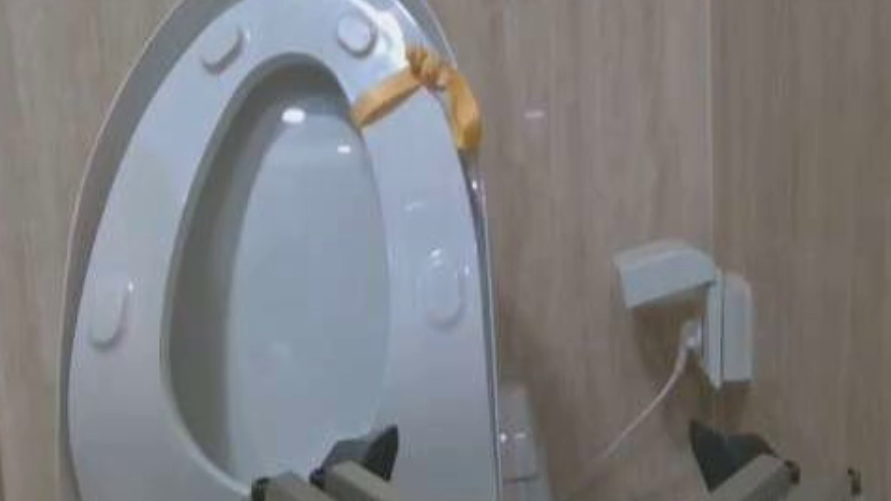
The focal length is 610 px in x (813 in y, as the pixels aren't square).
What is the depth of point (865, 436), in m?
0.442
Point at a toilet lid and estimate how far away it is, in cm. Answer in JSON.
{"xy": [278, 293], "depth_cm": 55.8}
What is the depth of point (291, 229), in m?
0.560
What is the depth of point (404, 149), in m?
0.512
